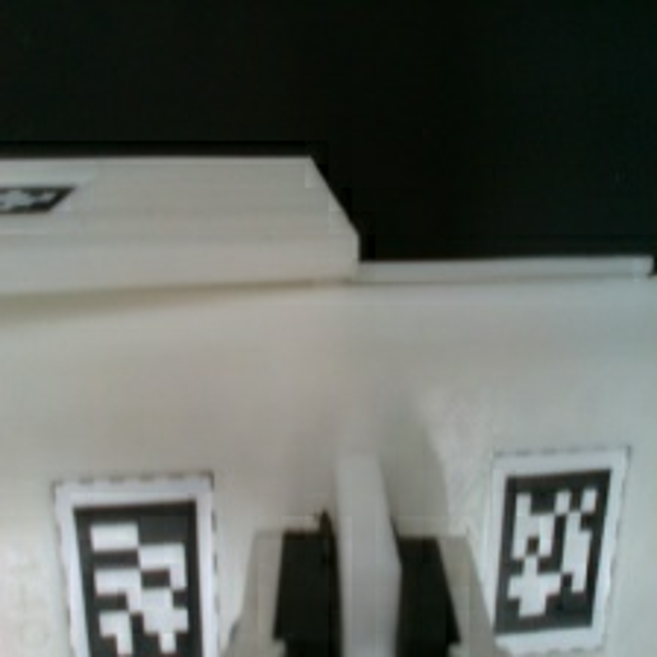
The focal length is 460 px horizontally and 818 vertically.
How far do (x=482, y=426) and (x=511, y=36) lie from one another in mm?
86

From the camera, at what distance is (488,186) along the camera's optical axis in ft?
0.55

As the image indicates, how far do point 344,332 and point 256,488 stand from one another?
0.099 feet

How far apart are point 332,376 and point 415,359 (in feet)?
0.07

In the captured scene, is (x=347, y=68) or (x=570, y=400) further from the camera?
(x=347, y=68)

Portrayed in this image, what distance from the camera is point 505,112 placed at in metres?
0.17

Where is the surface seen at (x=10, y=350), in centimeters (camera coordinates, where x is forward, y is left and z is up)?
(10.1, 7.0, -0.3)

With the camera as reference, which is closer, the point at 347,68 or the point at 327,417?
the point at 327,417

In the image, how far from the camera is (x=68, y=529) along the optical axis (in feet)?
0.36

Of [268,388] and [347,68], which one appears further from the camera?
[347,68]

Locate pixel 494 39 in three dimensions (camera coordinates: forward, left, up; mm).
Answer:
(159, -55, 55)

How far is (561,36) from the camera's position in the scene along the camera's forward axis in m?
0.16

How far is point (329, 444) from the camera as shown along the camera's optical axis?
112 millimetres

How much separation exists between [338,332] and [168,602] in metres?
0.06

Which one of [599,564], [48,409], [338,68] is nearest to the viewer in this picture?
[48,409]

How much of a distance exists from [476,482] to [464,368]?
18 millimetres

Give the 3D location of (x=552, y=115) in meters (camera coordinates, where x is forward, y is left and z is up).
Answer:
(0.167, -0.079, 0.042)

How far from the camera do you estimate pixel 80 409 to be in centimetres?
10.5

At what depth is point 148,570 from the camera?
0.369ft

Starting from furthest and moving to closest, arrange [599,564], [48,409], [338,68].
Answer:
[338,68] → [599,564] → [48,409]

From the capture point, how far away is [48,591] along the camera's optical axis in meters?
0.11

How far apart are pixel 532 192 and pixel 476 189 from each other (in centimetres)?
2.1

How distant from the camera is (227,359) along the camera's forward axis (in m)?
0.11
